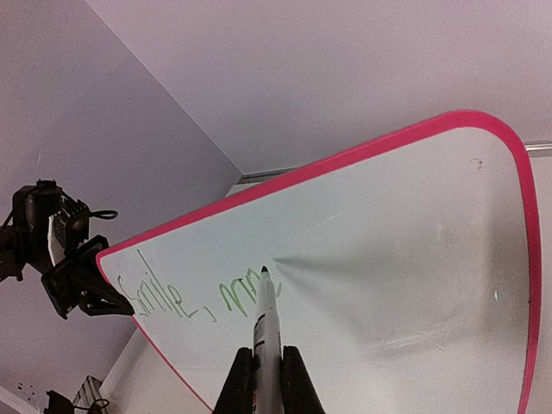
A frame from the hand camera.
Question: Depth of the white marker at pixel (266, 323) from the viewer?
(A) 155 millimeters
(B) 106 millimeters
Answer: B

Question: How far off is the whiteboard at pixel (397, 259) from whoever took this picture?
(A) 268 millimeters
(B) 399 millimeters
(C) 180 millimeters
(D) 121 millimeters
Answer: D

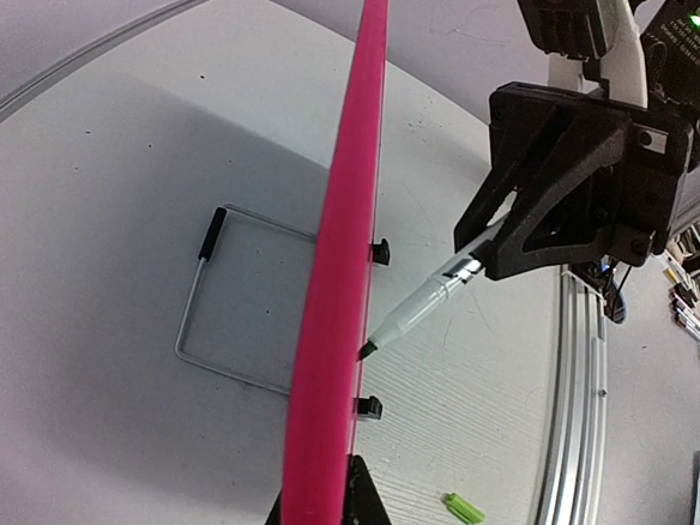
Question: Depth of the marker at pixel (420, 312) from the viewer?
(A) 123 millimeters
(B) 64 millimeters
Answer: A

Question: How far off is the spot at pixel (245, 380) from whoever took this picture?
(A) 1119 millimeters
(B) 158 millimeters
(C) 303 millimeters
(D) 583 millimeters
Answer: C

